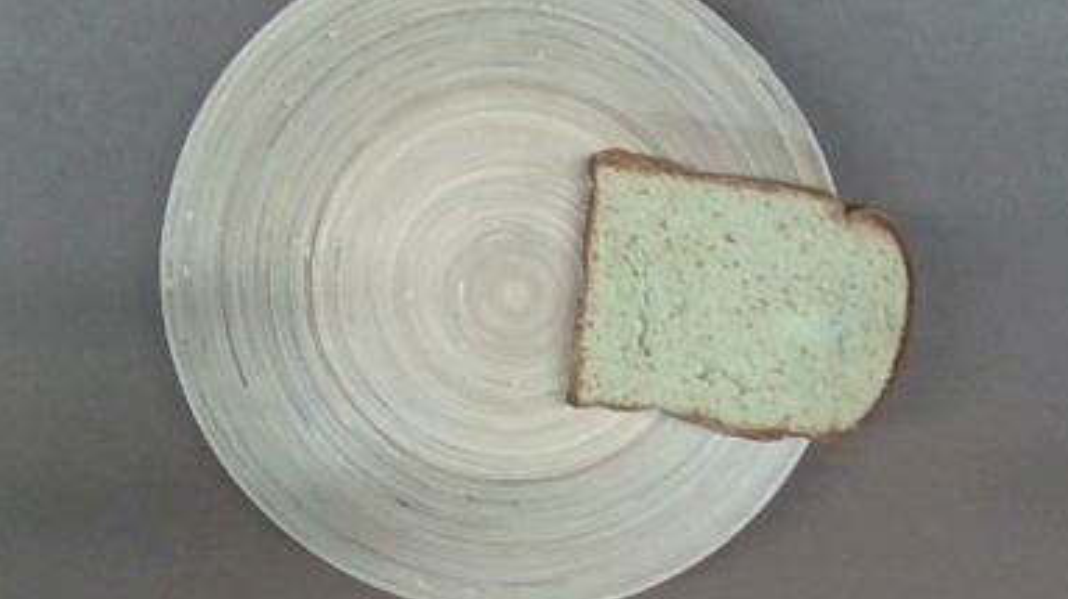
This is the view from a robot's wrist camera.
Question: Is the plate at <380, 188> positioned on the right or on the left of the bread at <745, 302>, as seen in the image?
Answer: left

Question: The plate at <380, 188> stays where it is. Does the bread need to move up or down in the image to get there?
Answer: up

Question: So the gripper opens to 8 inches. Is the bread too wide for it?
Answer: nope

